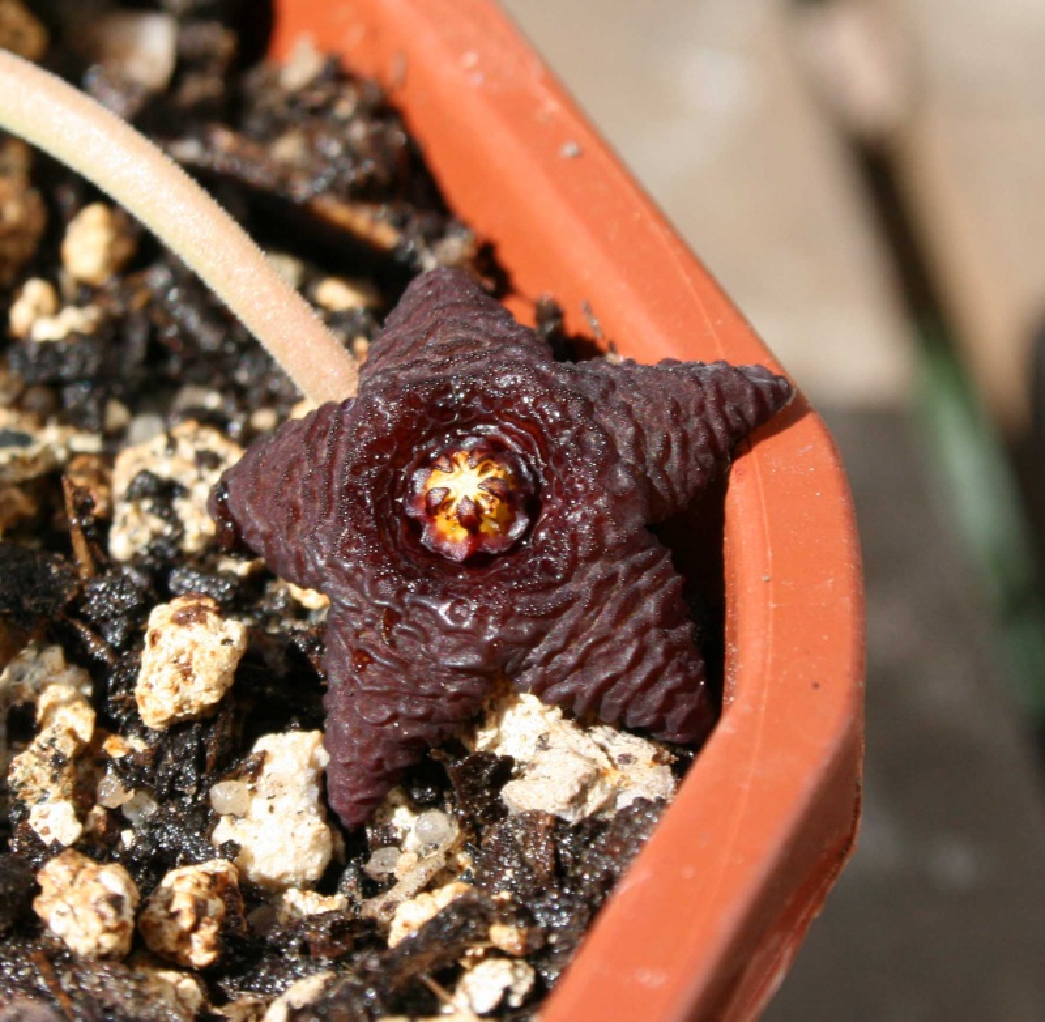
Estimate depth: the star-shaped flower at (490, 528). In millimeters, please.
Somewhere near 133 mm.
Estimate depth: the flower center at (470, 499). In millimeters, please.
Somewhere near 132 mm.
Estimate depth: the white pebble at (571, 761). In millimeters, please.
Somewhere near 133 mm.
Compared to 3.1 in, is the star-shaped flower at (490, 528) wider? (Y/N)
N.
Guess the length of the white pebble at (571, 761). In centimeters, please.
I make the white pebble at (571, 761) about 1.4 cm.
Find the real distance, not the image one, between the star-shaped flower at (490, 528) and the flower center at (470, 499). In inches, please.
Close to 0.1 in.
